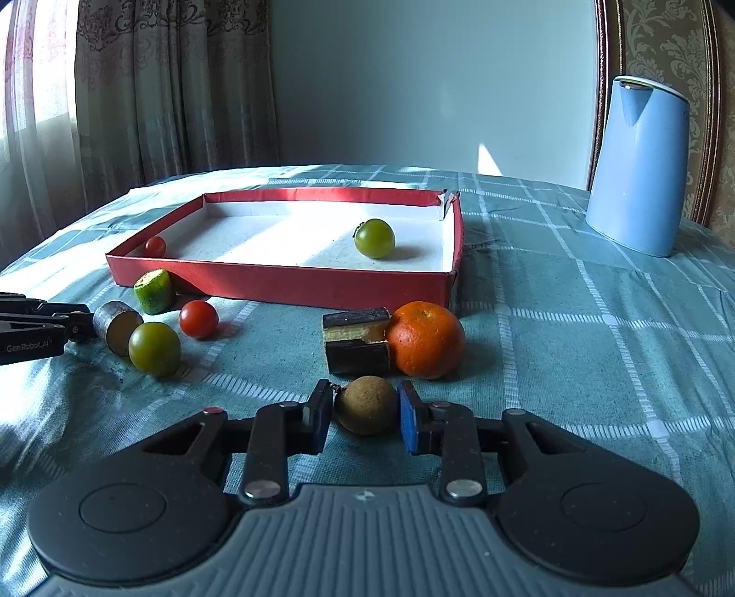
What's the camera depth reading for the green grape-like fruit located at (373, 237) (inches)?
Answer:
Its depth is about 11.5 inches.
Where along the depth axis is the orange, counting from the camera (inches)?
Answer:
Its depth is about 6.8 inches.
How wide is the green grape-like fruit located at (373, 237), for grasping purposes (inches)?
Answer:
About 1.4 inches.
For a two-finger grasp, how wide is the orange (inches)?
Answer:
Probably around 1.6 inches.
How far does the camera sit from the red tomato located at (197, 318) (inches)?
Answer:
That's 8.3 inches.
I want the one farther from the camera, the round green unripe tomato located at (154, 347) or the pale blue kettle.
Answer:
The pale blue kettle is deeper.
